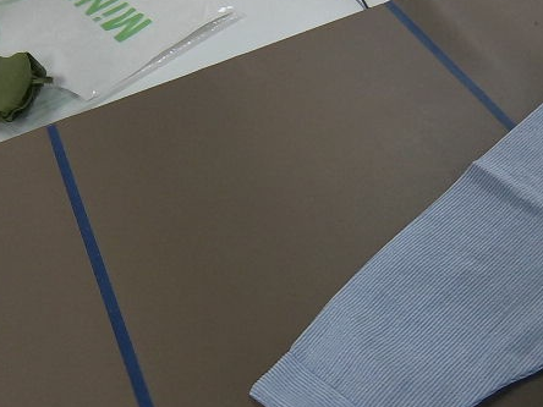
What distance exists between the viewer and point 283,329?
17.36 inches

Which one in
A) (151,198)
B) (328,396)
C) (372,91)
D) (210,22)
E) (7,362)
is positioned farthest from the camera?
(210,22)

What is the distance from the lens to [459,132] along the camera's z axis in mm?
551

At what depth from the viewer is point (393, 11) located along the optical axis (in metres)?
0.663

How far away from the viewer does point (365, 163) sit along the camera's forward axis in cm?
53.6

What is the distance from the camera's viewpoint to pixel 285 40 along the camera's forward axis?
25.40 inches

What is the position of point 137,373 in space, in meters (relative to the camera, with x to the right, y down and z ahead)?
(-0.102, 0.129, 0.427)

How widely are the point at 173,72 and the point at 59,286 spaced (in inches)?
15.60

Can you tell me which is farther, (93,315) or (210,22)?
(210,22)

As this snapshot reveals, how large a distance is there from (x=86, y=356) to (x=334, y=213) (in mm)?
238

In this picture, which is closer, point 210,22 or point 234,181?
point 234,181

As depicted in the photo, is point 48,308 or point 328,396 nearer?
point 328,396

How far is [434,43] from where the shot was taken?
62.6 centimetres

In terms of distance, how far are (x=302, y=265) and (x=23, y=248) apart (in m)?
0.246

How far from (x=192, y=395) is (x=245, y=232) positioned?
0.147 metres

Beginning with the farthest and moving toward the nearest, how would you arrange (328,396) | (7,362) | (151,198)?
(151,198) → (7,362) → (328,396)

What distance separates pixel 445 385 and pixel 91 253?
310 mm

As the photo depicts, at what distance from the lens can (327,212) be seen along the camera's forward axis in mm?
505

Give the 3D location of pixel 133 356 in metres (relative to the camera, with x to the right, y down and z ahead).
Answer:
(-0.107, 0.118, 0.435)

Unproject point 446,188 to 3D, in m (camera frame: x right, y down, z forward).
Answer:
(0.158, -0.013, 0.511)

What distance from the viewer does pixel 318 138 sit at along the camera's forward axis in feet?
1.827

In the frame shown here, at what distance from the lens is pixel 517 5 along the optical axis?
2.154 feet

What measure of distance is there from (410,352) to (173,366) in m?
0.180
